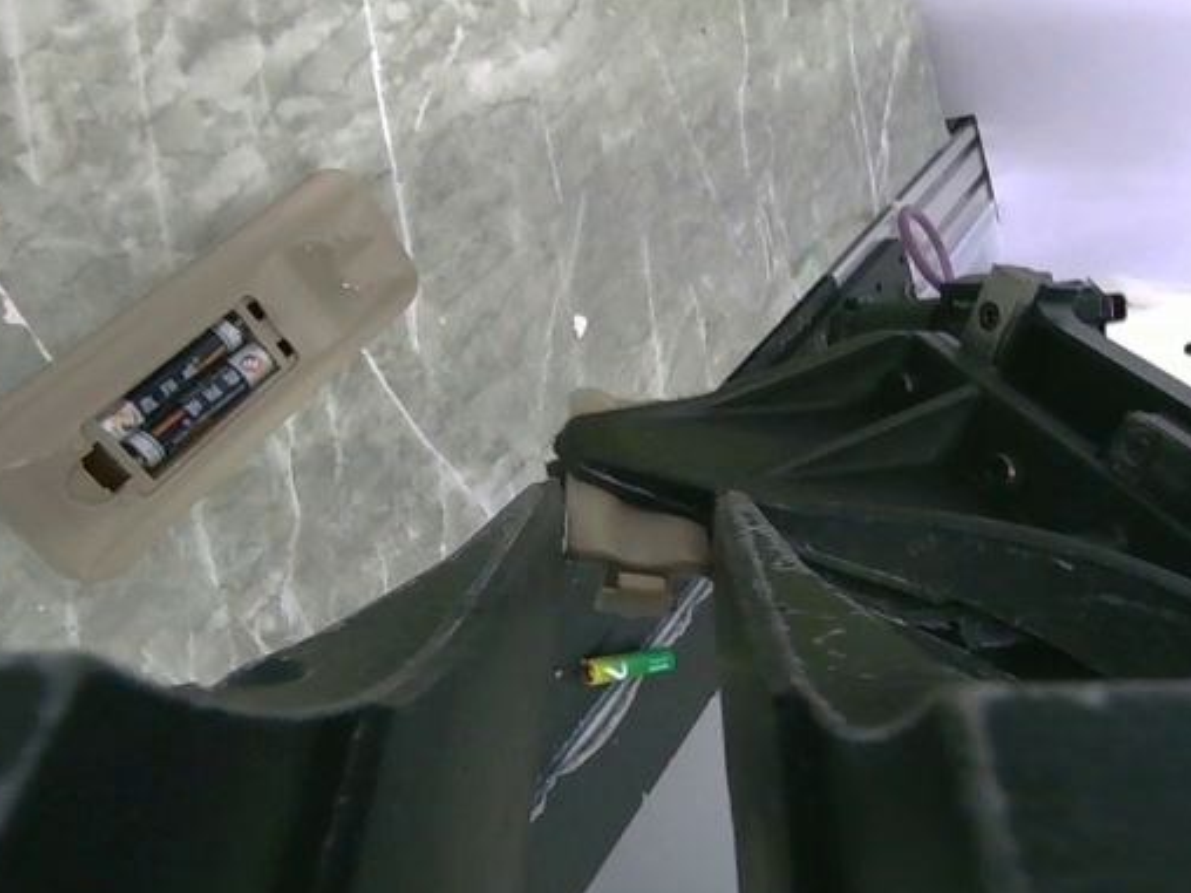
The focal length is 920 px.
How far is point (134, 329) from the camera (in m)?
0.23
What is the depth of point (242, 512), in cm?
26.7
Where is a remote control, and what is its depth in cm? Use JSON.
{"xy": [303, 284], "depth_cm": 26.1}
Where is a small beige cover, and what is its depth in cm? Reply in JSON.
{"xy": [624, 530], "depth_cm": 15.7}
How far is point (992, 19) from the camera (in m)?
0.67
